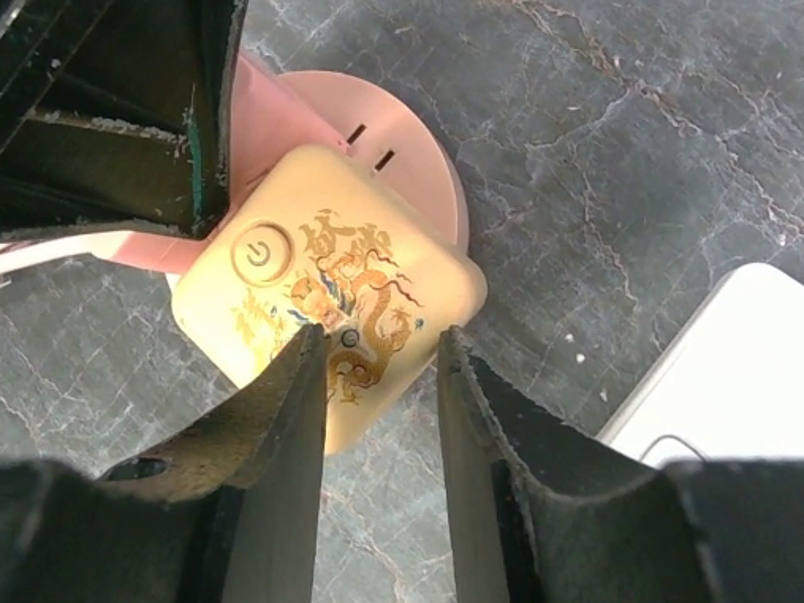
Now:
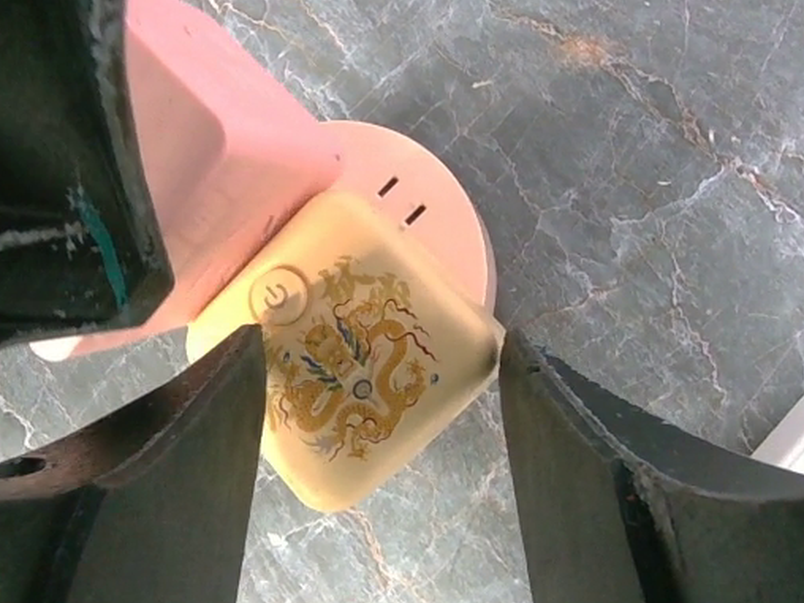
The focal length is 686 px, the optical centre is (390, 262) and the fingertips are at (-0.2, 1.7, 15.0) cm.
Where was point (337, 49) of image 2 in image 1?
[271, 8]
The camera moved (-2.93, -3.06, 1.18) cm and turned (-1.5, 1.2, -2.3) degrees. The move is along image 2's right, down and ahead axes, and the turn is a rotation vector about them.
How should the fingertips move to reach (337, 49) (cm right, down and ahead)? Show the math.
Same point in image 1: (271, 8)
Lens distortion: small
Corrected for the turn = (271, 8) rotated by (1.5, -1.2, 2.3) degrees = (266, -19)
Disparity in x = 266 - 337 = -71 px
Pixels from centre = 266 - 390 = -124 px
Depth = (focal length × move right - pixels from centre × move ahead) / disparity = (686 × (-2.93) - (-124) × 1.18) / (-71) = (-2009.98 - (-146.32)) / (-71) = -1863.66 / (-71) = 26.2 cm
Right of the camera = (x - centre x) × depth / focal length = (337 - 390) × 26.2 / 686 = -2.0 cm
Down from the camera = (y - centre y) × depth / focal length = (49 - 262) × 26.2 / 686 = -8.1 cm
Offset = (right, down, depth) - fingertips = (-2.0, -8.1, 26.2) - (-0.2, 1.7, 15.0) = (-1.8, -9.8, 11.2) cm
Between the fingers? no
